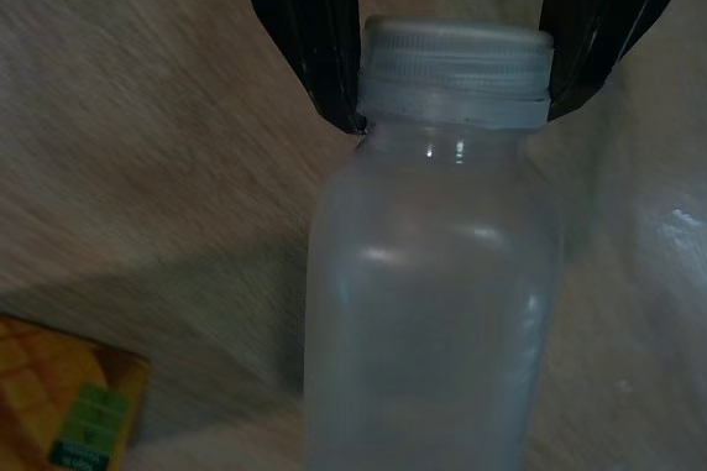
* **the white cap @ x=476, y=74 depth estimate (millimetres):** 81
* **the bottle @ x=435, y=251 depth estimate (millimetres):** 90
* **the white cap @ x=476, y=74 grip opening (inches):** 0.7
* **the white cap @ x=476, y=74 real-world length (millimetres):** 33
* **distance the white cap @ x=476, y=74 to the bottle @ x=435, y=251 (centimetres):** 3.2
